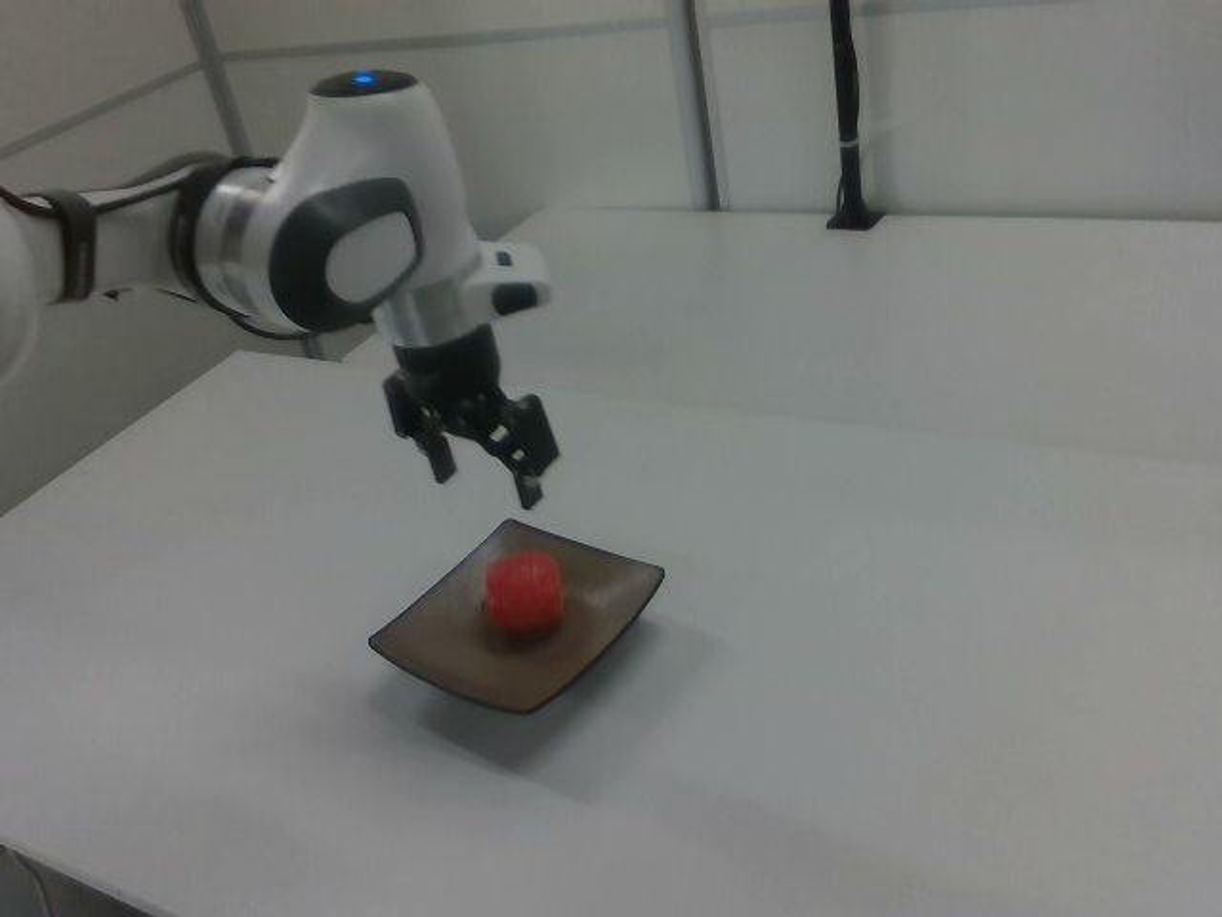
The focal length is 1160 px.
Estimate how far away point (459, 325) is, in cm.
81.3
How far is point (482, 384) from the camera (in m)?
0.857
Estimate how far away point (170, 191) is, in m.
0.735
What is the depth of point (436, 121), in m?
0.753
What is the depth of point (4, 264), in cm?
54.0
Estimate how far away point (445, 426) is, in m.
0.912
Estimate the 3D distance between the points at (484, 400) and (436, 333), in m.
0.076
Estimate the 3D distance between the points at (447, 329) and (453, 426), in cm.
11.5
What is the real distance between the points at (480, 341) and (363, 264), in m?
0.147
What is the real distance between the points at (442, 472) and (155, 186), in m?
0.331
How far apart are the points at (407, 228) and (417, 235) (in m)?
0.014
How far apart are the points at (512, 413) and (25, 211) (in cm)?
34.3
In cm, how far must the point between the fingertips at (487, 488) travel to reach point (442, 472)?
4.4
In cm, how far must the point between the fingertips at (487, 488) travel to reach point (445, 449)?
4.9
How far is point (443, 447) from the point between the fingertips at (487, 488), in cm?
5.1
